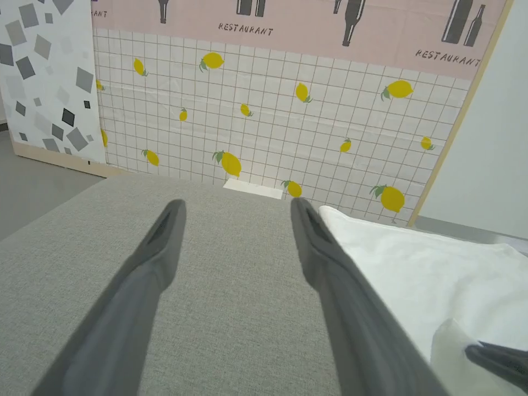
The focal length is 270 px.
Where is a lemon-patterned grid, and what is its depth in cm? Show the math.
Pixel: (285, 132)
Endpoints: (99, 97), (440, 153)
Size in the image = sqrt((440 - 99)^2 + (153 - 97)^2) = 346 px
True size: about 125.1 cm
Depth = focal length * true size / size in the image = 270 * 125.1 / 346 = 97.6 cm
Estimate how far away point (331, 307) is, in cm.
8.7
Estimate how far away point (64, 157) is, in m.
1.300
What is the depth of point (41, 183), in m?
1.192
